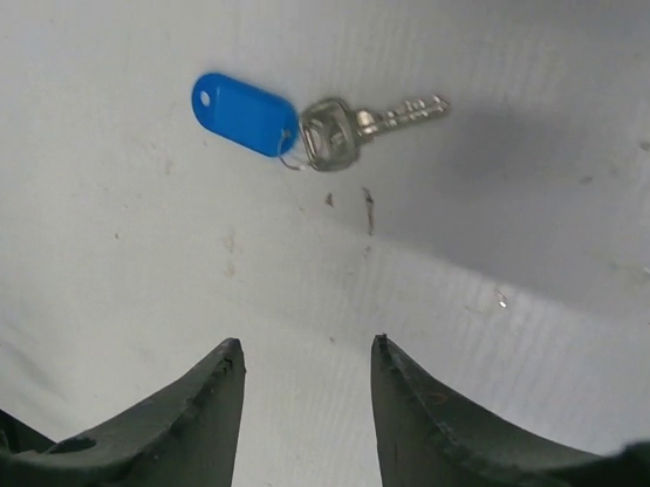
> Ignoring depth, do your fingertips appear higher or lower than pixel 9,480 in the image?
Higher
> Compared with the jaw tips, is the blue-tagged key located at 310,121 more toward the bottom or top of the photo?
Top
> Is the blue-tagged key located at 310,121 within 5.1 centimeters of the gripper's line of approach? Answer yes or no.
Yes
